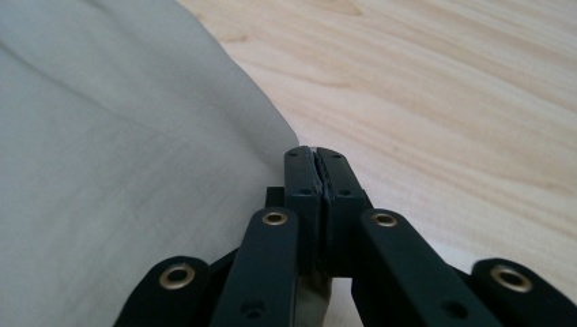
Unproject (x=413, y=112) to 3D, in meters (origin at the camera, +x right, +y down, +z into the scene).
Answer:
(0.065, -0.026, 0.153)

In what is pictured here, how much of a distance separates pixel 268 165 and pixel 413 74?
11.0cm

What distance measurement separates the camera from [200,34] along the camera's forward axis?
0.487 feet

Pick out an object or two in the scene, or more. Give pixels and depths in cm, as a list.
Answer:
- cloth [123,149]: 11.1 cm

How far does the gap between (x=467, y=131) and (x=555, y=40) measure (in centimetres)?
11.3

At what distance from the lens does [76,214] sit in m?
0.095

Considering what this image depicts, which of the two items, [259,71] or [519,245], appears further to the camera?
[259,71]

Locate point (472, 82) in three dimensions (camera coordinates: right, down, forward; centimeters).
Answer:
(10.5, -4.6, 16.7)

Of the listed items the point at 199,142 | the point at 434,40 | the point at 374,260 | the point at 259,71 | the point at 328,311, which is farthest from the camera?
the point at 434,40

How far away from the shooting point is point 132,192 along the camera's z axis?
0.100 metres

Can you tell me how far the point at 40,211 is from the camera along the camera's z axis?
0.095m

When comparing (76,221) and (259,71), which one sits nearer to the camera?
(76,221)

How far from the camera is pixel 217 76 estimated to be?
12.8 centimetres

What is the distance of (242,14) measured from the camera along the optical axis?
181 millimetres

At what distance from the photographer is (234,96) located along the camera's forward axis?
0.403 ft

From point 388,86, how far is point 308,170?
0.317ft

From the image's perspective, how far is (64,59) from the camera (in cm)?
13.5

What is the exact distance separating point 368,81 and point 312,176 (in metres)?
0.096
